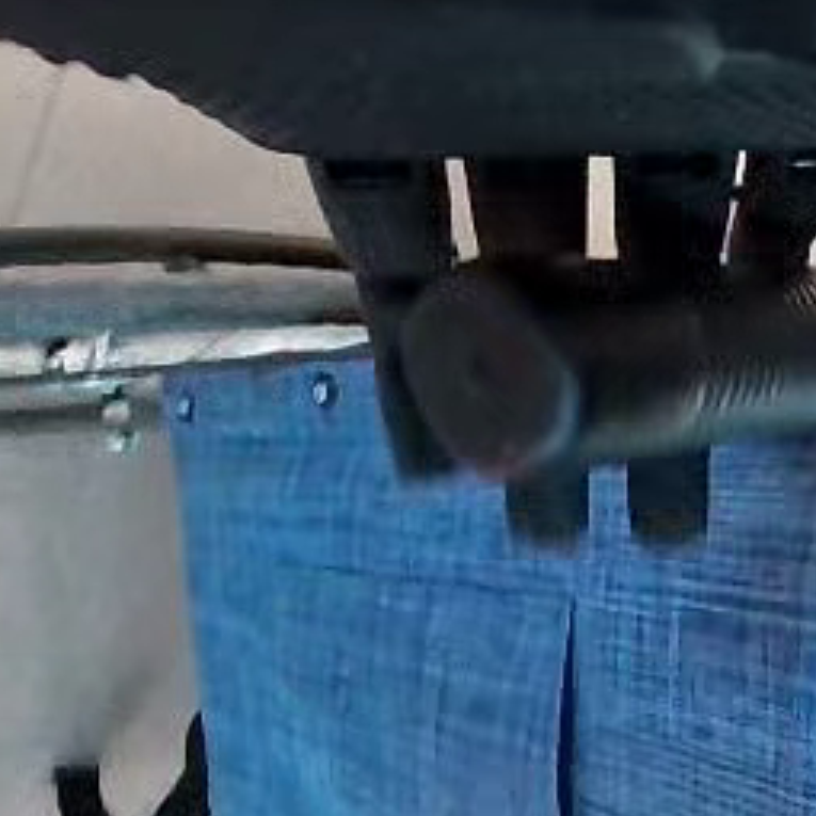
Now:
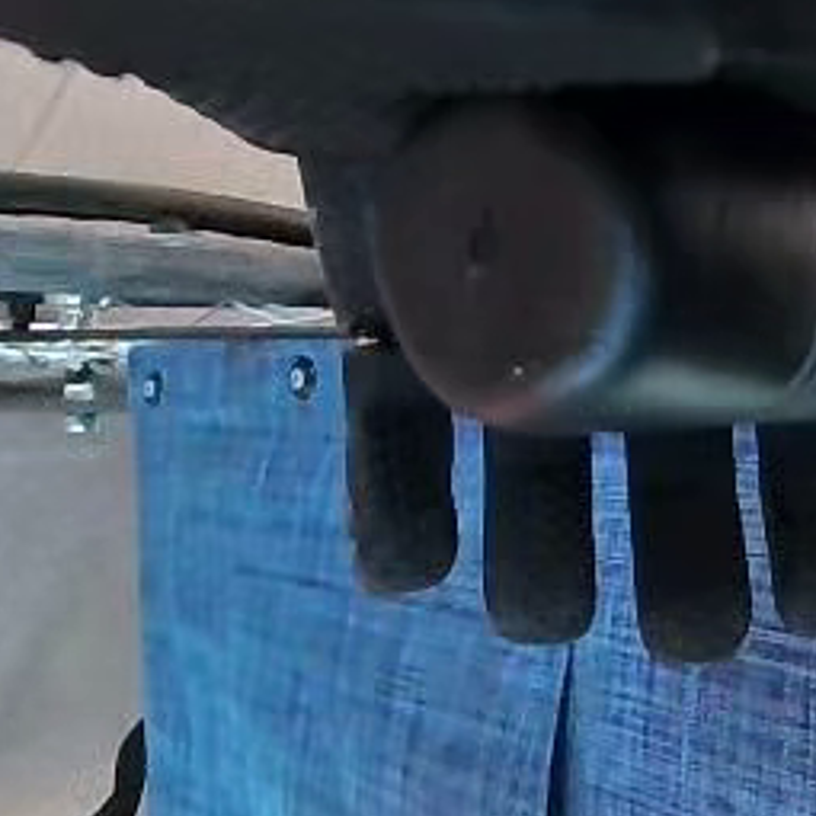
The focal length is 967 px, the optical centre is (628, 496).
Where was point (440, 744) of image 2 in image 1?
[466, 702]
